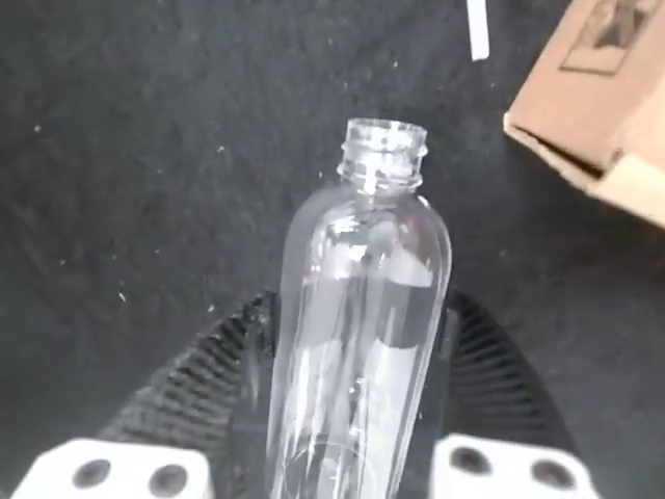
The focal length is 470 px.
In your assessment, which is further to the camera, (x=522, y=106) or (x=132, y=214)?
(x=132, y=214)

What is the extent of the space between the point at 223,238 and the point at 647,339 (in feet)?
0.441

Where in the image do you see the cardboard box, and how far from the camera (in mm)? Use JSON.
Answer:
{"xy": [604, 113], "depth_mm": 76}

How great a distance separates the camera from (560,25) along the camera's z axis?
0.107 meters

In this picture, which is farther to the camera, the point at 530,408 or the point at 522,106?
the point at 522,106

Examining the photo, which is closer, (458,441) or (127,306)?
(458,441)

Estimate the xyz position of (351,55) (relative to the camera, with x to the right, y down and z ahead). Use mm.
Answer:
(6, -46, 116)

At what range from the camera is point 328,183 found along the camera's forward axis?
13.0cm

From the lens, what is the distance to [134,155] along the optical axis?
0.430ft

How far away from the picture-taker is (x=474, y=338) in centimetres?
10.9

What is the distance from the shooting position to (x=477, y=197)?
0.129 meters

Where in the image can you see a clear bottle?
[364, 311]

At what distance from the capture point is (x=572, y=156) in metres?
0.085

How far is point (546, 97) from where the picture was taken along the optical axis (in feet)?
0.330

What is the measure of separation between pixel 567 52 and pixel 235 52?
0.249 ft

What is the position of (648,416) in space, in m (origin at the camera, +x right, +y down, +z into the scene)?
(0.110, 0.058, 0.160)

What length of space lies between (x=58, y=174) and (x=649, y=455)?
0.714 ft

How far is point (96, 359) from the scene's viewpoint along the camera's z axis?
162 millimetres

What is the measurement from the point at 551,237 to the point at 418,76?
5.9cm
